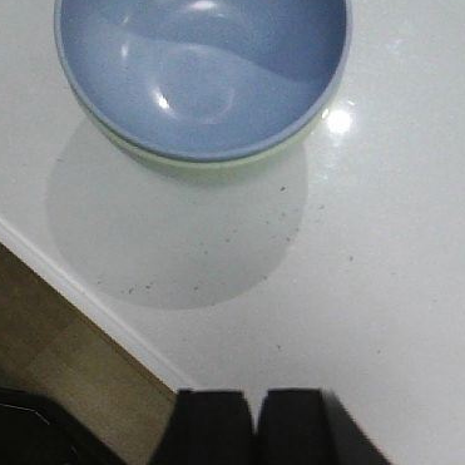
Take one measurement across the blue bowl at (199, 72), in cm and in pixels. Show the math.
True span ≈ 12.3 cm
Edge pixels: (65, 72), (340, 72)
Span in the image = 340 - 65 = 275 px
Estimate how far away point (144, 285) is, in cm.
31.8
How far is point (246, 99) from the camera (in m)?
0.332
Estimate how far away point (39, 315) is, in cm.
112.0
